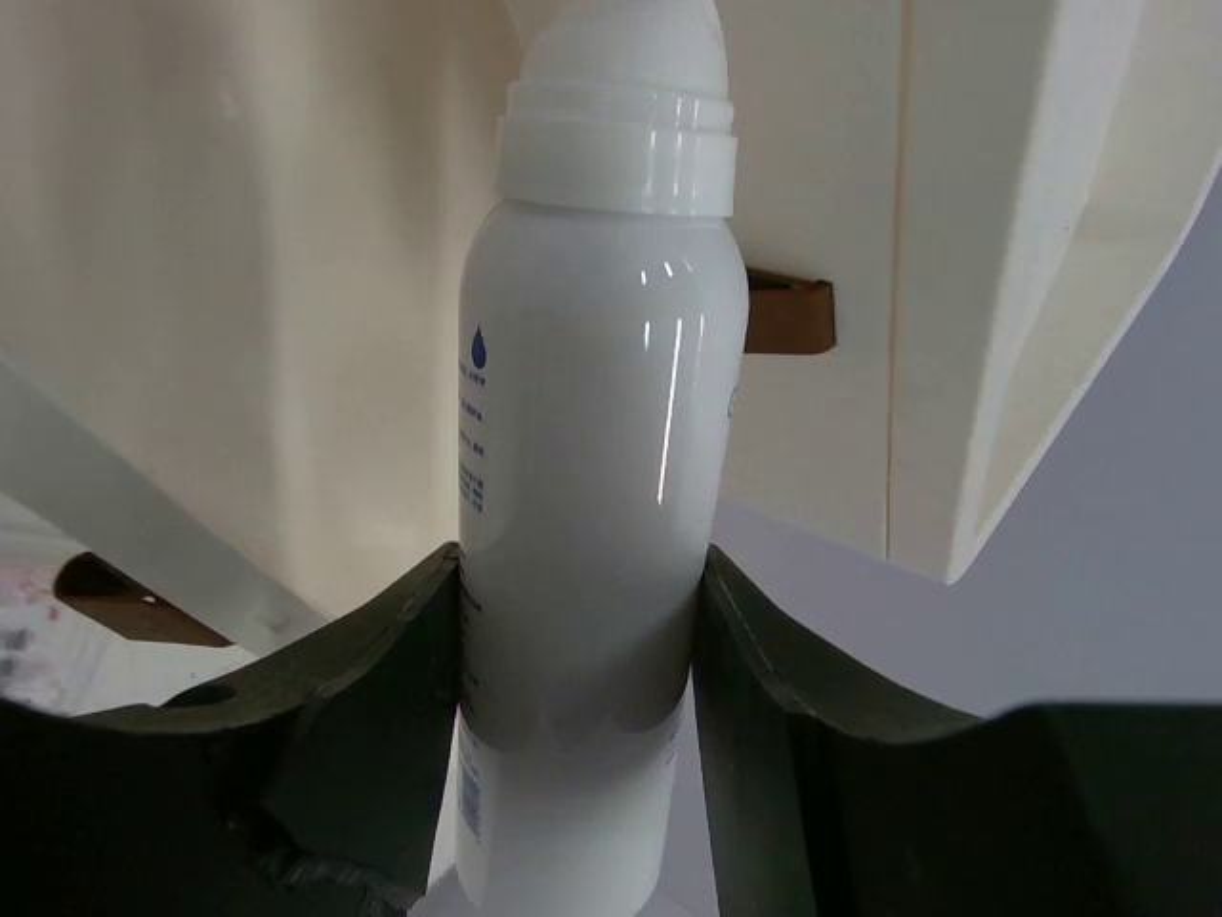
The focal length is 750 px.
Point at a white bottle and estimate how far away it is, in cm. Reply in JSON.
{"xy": [604, 285], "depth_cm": 9.7}
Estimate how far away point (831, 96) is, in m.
0.124
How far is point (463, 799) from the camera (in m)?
0.141
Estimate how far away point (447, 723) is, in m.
0.122
